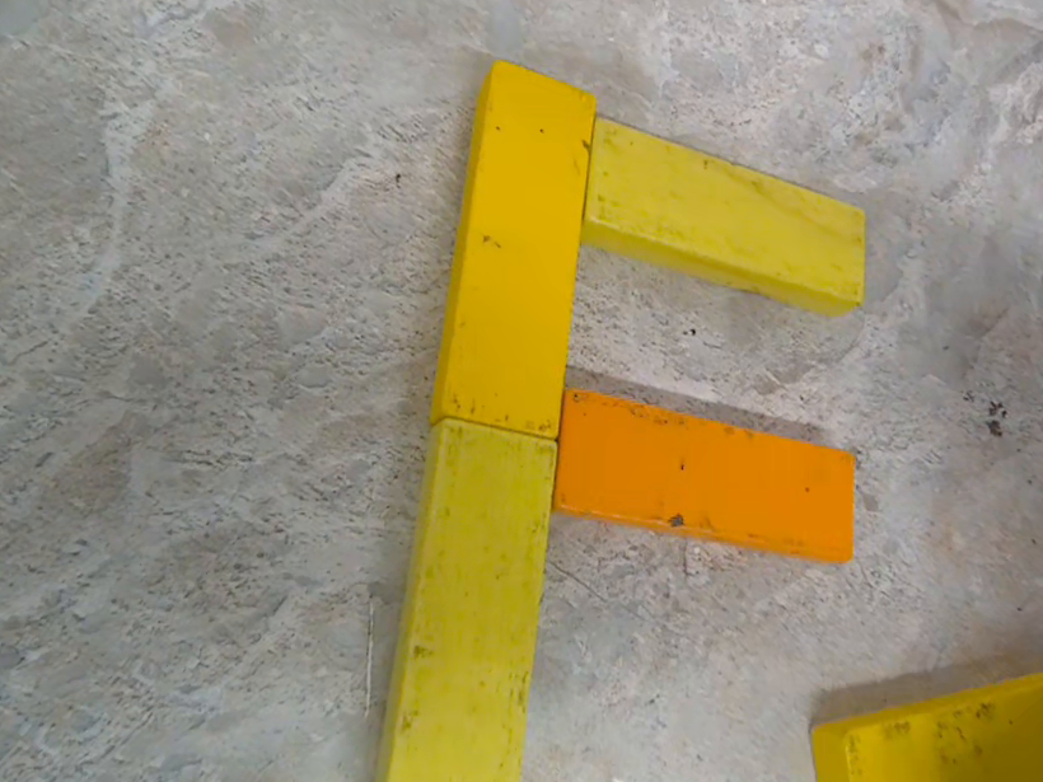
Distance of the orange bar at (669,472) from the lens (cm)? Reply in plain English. The orange bar at (669,472) appears at a camera distance of 20.8 centimeters.
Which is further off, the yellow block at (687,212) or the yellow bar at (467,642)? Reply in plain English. Between the yellow block at (687,212) and the yellow bar at (467,642), the greater distance from the camera belongs to the yellow block.
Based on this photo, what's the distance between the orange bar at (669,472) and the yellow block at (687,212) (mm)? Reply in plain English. The direct distance between the orange bar at (669,472) and the yellow block at (687,212) works out to 65 millimeters.
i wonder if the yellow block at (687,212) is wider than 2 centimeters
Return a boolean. True
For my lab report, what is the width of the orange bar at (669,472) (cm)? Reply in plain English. For the orange bar at (669,472), the width is 2.7 centimeters.
